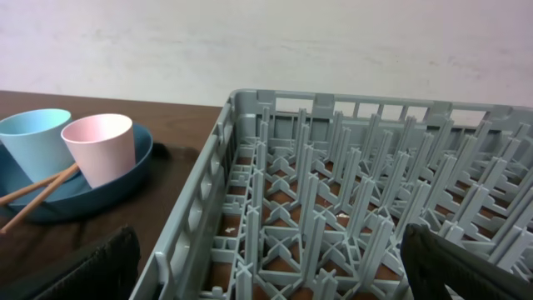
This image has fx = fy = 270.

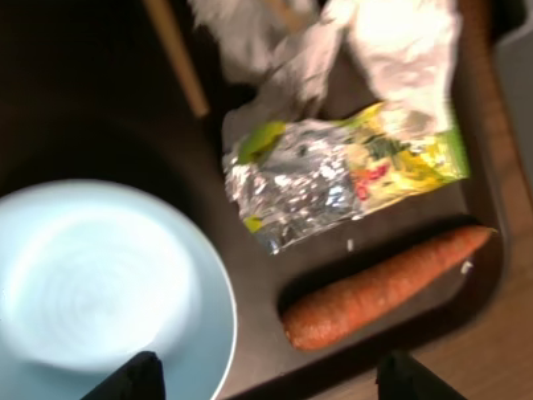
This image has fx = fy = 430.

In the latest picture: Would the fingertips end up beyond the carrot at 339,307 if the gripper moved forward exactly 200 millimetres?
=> Yep
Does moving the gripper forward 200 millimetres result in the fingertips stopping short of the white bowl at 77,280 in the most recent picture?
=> Nope
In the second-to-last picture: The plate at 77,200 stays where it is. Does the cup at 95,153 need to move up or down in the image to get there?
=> Down
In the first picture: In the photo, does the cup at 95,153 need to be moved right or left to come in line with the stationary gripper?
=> Right
